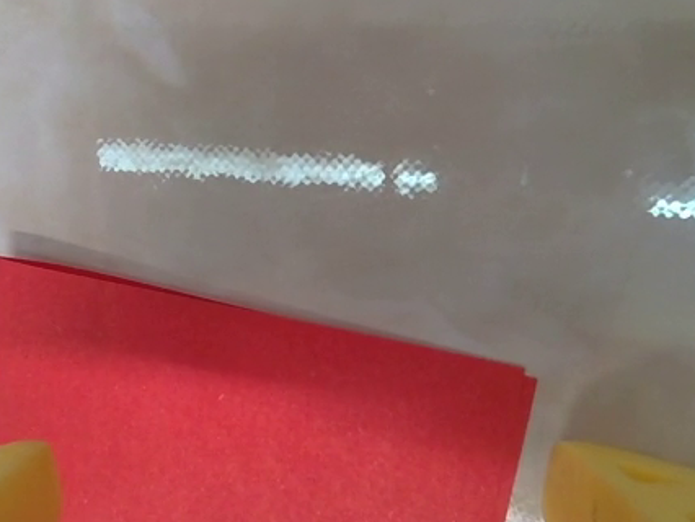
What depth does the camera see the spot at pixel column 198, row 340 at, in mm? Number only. 110
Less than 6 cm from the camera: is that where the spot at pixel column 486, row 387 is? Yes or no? No.
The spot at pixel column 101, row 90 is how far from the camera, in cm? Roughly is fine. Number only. 11
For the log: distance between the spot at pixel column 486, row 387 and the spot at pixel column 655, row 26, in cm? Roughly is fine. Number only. 6
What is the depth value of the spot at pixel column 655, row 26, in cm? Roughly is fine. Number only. 9
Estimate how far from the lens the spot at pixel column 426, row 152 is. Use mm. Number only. 96
